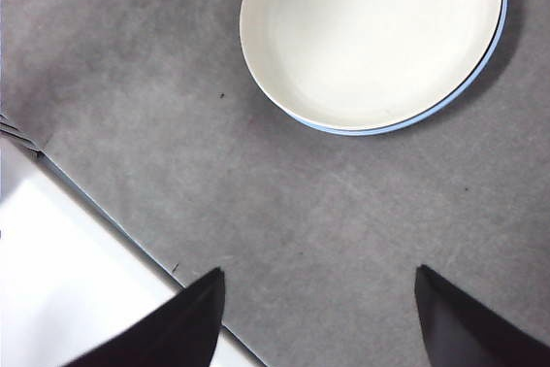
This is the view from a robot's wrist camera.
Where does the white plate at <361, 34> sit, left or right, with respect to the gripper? right
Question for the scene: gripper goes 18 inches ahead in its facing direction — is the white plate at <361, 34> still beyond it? no
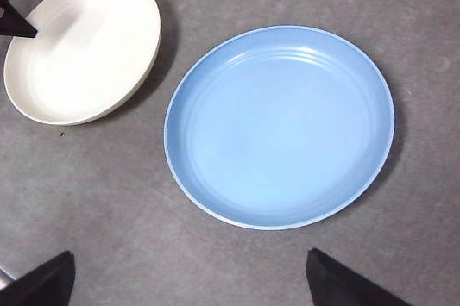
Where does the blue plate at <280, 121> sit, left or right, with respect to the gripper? right
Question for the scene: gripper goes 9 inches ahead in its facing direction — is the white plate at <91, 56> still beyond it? yes
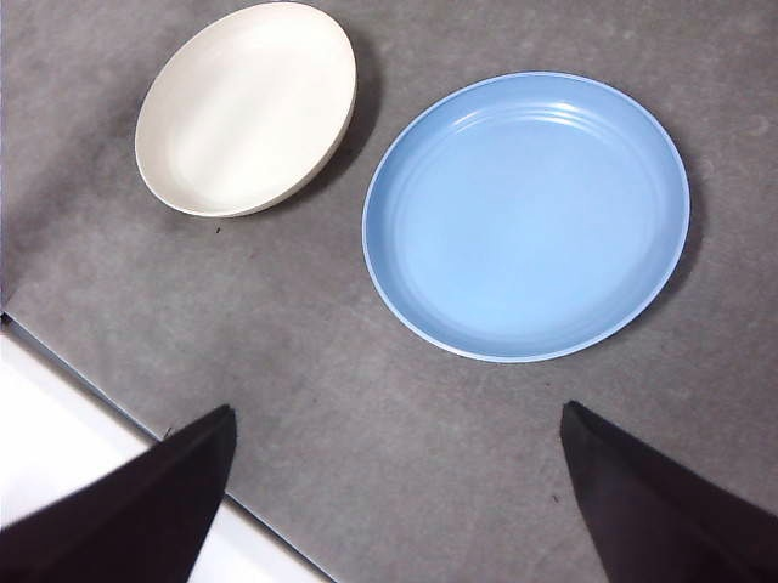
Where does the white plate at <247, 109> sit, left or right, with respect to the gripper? left
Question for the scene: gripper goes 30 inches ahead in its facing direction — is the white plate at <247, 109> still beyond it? no
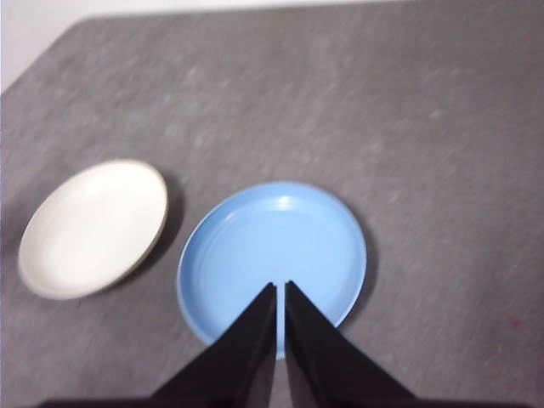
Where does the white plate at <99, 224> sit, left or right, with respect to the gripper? left
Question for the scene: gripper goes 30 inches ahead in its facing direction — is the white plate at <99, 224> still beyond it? no
